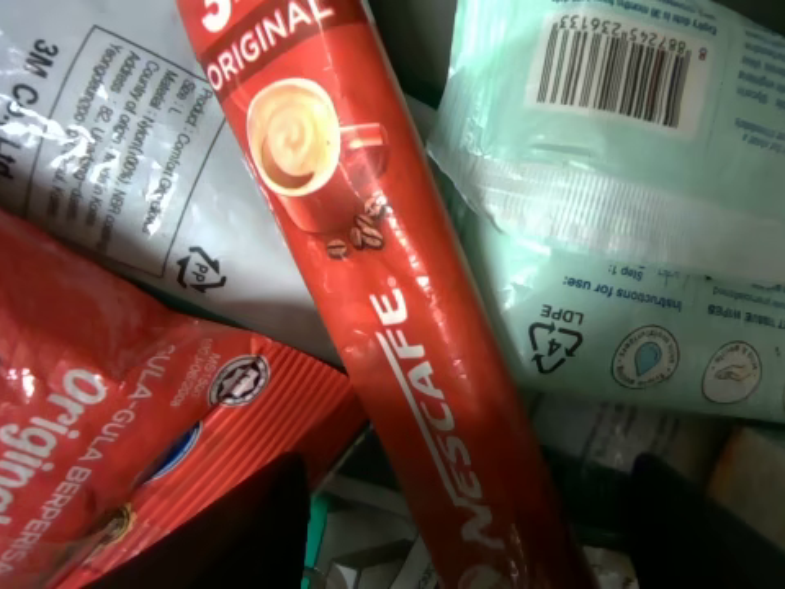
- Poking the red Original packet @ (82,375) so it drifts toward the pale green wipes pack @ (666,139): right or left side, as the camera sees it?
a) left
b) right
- a) left
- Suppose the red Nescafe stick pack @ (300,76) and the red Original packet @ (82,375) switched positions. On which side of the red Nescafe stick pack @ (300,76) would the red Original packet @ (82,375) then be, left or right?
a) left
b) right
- b) right
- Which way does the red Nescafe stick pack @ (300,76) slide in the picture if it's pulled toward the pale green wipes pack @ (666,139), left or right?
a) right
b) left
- a) right
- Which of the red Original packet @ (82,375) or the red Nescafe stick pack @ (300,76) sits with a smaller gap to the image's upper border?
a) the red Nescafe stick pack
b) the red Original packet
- a) the red Nescafe stick pack
